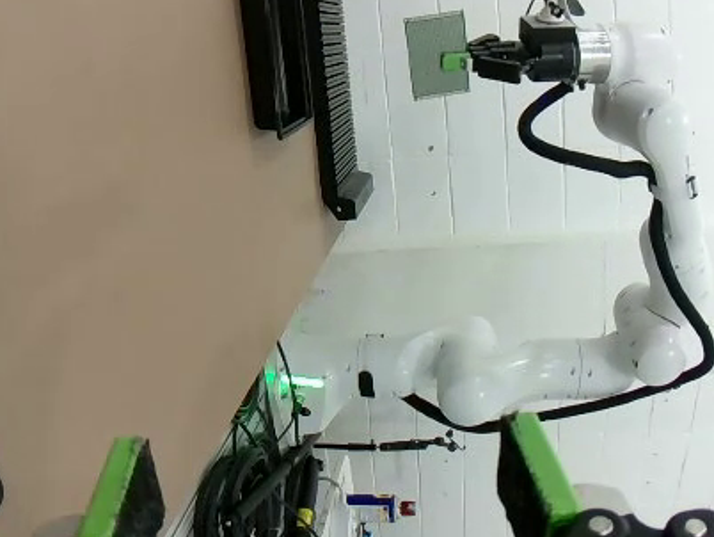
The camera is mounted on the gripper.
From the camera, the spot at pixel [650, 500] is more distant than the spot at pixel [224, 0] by 1811 mm.
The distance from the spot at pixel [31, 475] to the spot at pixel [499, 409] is 844 mm.
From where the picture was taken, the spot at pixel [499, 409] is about 1021 mm away.
